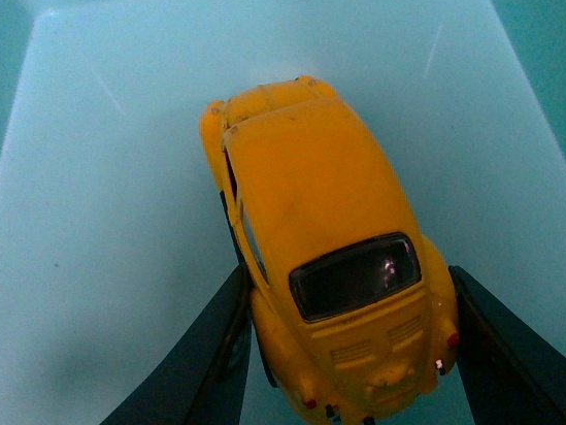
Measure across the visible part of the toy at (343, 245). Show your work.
Real size ≈ 3.5 cm
Endpoints: (249, 272), (416, 225)
Apparent size = sqrt((416 - 249)^2 + (272 - 225)^2) = 173 px
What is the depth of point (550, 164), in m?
0.156
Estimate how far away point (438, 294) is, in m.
0.083
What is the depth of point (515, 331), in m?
0.075
